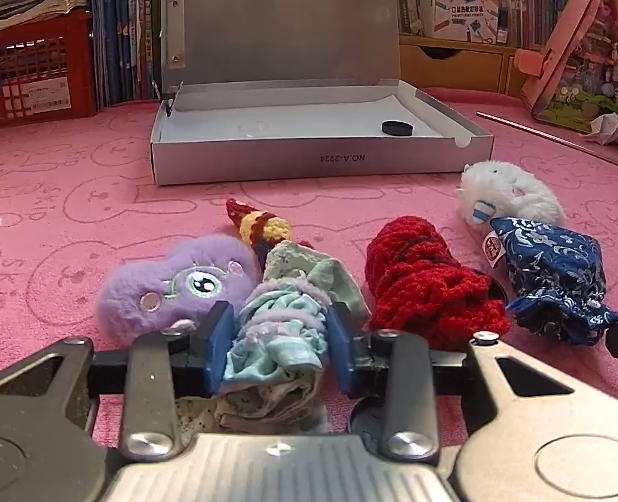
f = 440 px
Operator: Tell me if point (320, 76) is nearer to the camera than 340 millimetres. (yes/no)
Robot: No
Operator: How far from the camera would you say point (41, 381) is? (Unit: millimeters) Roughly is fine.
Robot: 79 millimetres
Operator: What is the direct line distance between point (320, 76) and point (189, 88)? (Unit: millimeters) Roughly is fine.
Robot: 170 millimetres
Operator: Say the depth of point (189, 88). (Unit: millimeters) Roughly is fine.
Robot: 495 millimetres
